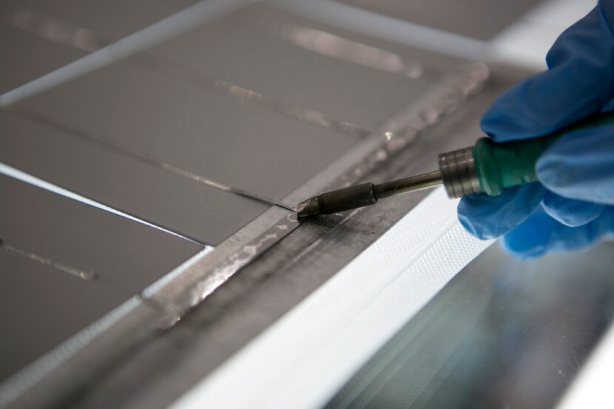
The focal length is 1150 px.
Determine whether the knurled metal ferrule is wider than 3cm.
No.
Whats the length of the metal iron shaft at column 370, row 192
Give it in cm.
Looks like 6.0cm.
